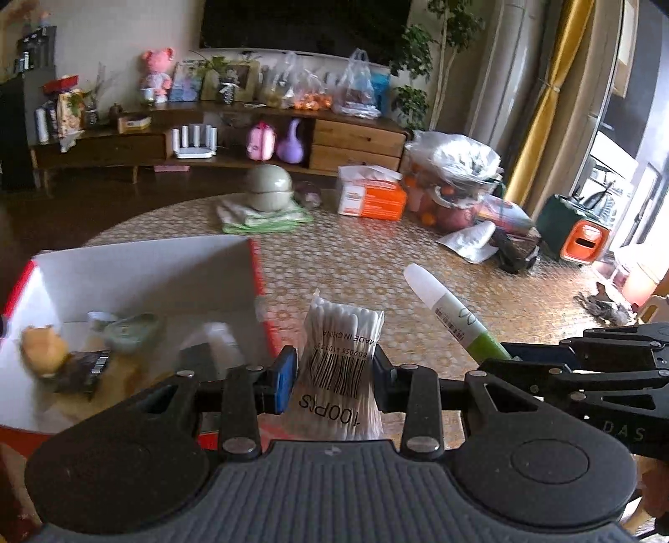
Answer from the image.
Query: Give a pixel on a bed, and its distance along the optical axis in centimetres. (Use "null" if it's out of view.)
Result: null
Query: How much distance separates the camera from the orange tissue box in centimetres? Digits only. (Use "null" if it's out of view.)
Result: 60
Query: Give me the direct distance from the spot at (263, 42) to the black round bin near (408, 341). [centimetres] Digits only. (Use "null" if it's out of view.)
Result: null
